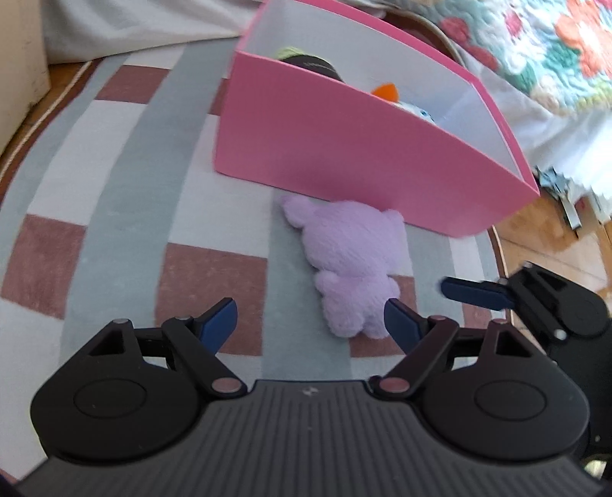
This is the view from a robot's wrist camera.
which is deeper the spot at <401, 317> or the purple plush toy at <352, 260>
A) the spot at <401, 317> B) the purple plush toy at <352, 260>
B)
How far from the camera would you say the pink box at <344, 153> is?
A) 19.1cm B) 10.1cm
A)
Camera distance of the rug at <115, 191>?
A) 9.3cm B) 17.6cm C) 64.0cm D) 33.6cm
B)
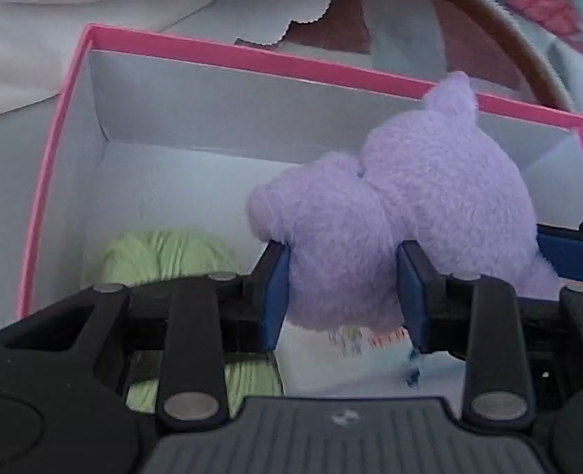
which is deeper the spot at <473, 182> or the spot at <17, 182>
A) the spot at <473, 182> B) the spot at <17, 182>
B)
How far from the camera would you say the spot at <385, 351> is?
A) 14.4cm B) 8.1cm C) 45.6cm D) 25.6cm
D)
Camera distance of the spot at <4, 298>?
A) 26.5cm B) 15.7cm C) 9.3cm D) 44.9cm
A)
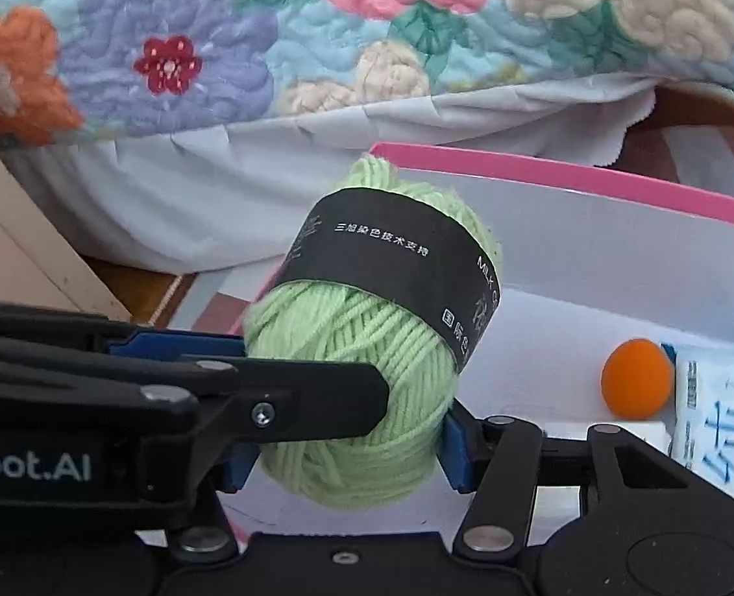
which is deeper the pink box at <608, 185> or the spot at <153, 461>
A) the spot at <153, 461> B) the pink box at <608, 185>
B)
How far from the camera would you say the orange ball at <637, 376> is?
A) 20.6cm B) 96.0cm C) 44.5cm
A)
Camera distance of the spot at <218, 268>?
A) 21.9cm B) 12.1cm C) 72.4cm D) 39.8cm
D)
